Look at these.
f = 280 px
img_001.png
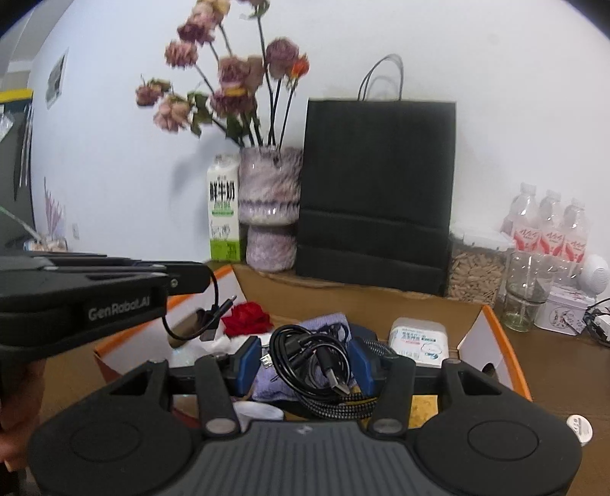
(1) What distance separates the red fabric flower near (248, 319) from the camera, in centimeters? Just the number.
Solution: 31.7
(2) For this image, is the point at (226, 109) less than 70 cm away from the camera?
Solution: Yes.
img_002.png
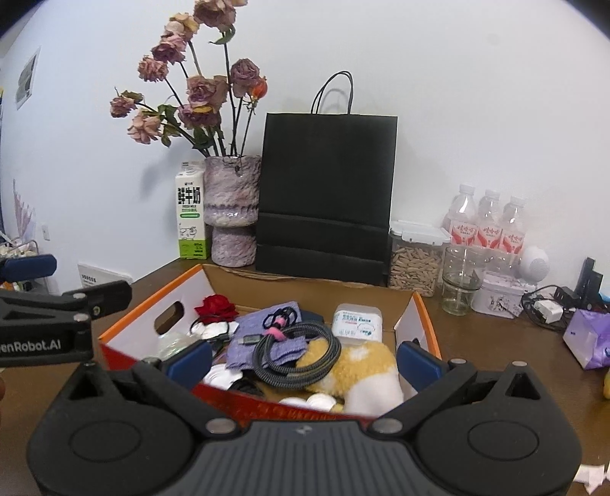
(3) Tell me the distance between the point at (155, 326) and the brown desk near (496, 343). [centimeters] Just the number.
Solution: 49.4
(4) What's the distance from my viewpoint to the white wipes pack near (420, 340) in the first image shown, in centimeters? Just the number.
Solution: 26.3
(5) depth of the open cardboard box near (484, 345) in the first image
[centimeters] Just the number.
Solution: 24.3
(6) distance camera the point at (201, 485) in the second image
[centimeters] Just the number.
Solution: 3.7
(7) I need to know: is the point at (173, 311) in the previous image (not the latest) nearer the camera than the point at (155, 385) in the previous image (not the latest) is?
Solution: No.
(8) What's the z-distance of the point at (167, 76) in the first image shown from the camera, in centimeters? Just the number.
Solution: 62.5
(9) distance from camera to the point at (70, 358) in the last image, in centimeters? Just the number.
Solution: 8.4
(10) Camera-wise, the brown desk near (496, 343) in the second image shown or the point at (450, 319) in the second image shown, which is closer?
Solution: brown desk near (496, 343) in the second image shown
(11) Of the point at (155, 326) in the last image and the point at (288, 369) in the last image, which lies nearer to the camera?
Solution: point at (288, 369) in the last image
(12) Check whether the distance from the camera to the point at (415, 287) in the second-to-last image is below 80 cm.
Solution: Yes.
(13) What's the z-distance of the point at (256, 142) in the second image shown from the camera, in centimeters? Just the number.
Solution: 59.9
